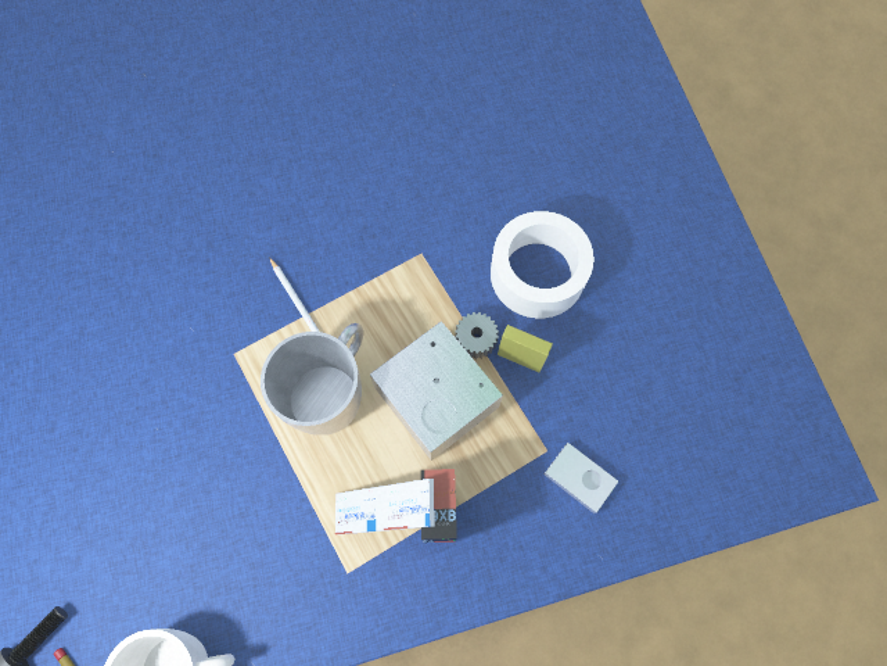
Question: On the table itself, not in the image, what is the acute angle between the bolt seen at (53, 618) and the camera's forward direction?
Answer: around 41°

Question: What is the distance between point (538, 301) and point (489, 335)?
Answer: around 0.06 m

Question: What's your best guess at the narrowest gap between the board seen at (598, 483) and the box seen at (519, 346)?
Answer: around 0.08 m

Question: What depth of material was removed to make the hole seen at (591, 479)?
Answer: around 0.01 m

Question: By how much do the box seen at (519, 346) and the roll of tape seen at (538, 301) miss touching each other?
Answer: around 0.04 m

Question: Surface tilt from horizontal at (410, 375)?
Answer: around 0°

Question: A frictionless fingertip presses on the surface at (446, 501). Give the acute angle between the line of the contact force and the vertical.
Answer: around 0°

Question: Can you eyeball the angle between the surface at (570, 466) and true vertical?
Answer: around 90°

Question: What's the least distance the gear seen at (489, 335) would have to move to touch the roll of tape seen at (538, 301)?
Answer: around 0.03 m

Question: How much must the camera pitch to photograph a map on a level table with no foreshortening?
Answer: around 19°

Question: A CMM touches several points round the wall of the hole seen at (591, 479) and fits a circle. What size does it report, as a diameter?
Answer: around 0.02 m

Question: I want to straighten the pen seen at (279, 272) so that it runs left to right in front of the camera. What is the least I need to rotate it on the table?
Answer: around 57°

